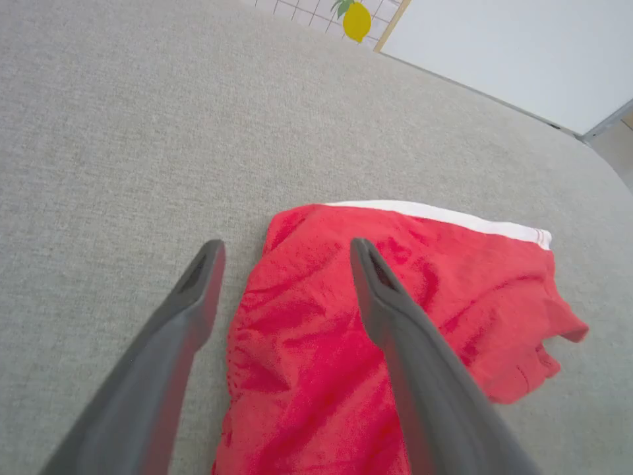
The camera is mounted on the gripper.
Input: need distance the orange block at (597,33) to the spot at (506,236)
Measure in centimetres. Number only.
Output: Orange block not found.
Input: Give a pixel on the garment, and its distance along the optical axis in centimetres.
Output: (447,283), 21.5 centimetres
